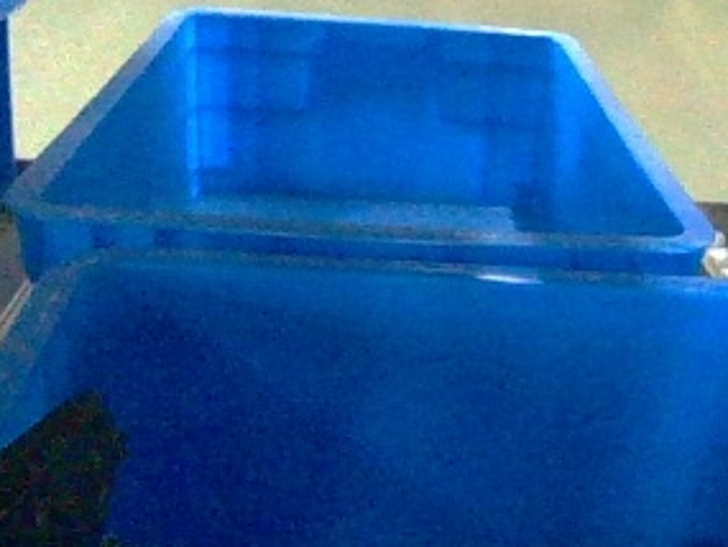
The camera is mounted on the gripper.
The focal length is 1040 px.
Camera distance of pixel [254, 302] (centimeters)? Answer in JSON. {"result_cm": 43.3}
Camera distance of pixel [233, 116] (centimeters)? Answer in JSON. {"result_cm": 86.7}
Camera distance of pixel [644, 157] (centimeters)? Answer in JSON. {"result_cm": 56.5}
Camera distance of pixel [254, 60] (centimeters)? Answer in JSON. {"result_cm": 84.6}
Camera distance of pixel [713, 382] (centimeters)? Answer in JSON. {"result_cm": 43.9}
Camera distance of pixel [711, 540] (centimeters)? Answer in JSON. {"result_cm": 47.1}
